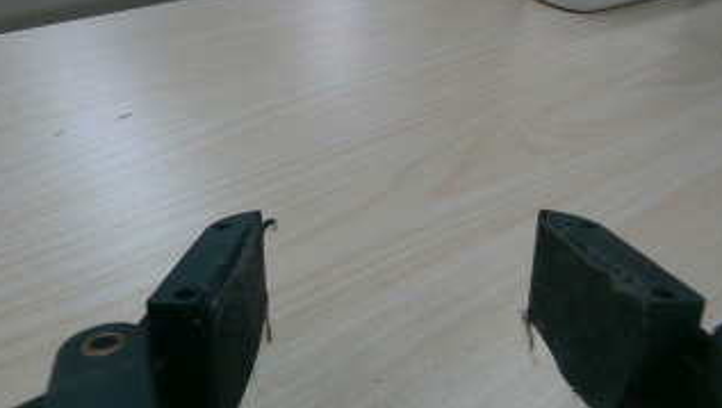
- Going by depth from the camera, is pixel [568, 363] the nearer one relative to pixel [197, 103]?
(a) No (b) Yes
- b
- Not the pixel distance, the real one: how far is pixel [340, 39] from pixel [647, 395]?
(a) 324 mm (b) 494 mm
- a
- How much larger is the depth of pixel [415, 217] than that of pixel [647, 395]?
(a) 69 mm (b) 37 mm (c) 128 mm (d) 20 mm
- c
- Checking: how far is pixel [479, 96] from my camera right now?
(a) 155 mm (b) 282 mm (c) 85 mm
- b
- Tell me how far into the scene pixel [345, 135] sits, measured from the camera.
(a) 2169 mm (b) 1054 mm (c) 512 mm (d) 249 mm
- d
